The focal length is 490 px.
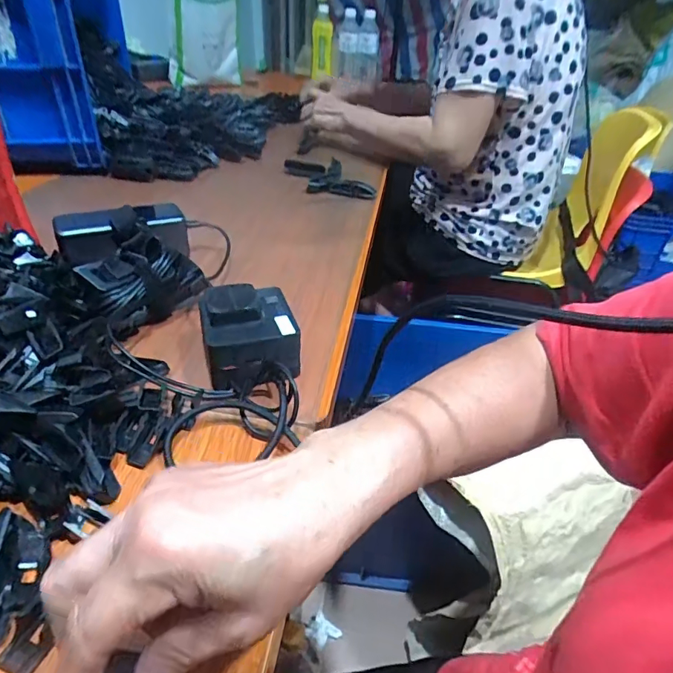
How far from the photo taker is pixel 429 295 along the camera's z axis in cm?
103.7

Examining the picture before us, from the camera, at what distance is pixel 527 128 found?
0.859 meters

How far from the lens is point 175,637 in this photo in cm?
19.7

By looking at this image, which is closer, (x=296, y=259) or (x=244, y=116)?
(x=296, y=259)

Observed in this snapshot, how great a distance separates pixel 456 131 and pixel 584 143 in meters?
0.408

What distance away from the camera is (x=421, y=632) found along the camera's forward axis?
74.6 cm

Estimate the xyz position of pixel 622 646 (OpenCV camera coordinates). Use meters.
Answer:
(0.117, 0.127, 0.199)

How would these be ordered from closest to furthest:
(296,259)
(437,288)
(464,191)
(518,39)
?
(296,259) → (518,39) → (464,191) → (437,288)

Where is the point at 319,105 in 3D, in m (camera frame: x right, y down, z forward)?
(-0.034, -0.451, 0.954)

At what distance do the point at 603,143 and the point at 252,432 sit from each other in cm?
109.7

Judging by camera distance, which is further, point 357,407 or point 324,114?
point 357,407

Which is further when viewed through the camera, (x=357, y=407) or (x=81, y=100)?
(x=357, y=407)

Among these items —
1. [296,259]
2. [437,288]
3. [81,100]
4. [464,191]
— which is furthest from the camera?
[437,288]

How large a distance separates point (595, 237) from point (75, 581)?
3.223 ft

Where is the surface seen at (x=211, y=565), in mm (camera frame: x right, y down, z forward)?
(-46, 84, 179)

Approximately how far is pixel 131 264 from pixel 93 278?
1.33 inches

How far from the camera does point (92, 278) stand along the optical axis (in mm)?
417

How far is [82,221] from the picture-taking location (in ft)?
1.653

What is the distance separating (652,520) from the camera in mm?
239

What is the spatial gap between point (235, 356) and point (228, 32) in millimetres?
1427

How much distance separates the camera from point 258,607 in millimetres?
190

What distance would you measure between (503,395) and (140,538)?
21.5 centimetres

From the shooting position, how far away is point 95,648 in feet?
0.578
